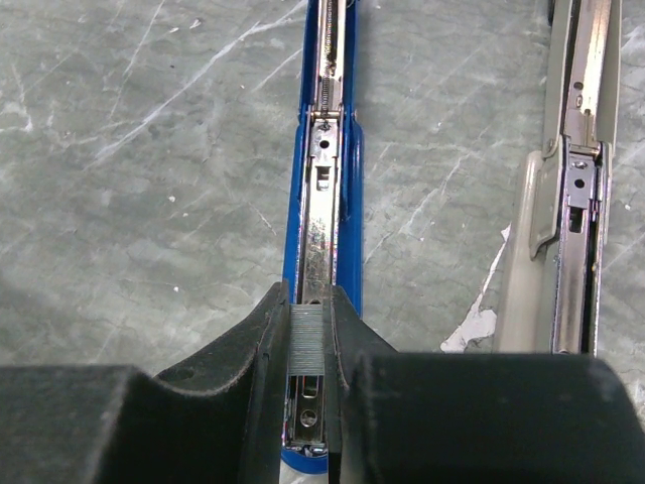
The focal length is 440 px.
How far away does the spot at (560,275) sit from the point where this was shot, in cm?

roughly 16 cm

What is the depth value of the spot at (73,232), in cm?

roughly 21 cm

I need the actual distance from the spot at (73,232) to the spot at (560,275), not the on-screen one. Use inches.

roughly 9 in

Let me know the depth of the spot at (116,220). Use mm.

roughly 214 mm

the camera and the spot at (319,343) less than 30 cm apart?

yes

